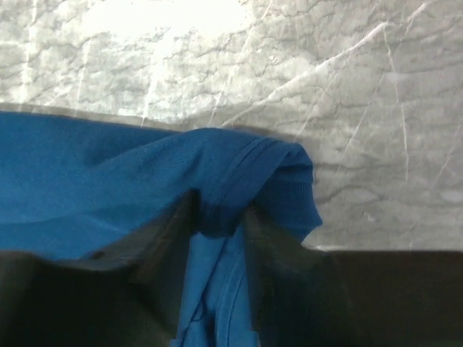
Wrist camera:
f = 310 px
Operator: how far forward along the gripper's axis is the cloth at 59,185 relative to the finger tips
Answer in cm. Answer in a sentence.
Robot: Looking down the gripper's axis, the fingertips are behind the cloth at 59,185 by 1.4 cm.
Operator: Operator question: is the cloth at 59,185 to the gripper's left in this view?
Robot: yes
